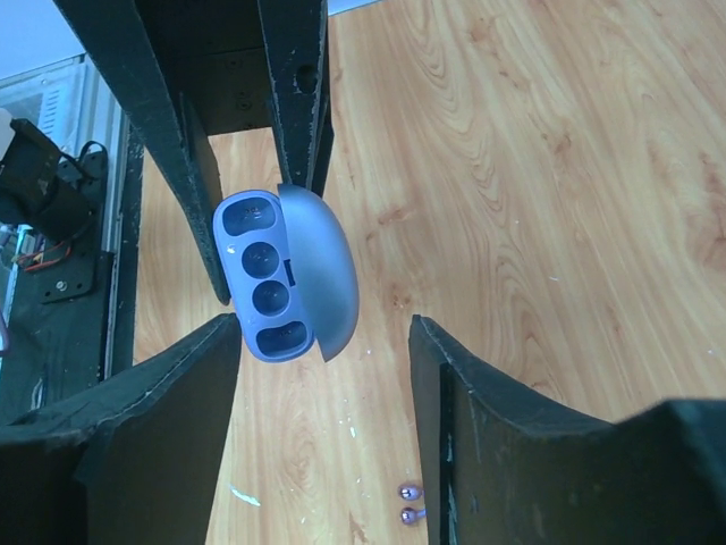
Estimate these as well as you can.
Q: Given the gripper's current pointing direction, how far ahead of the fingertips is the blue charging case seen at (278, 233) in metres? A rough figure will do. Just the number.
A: 0.04
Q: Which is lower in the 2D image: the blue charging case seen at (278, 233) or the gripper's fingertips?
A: the gripper's fingertips
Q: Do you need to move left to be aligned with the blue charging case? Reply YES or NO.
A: YES
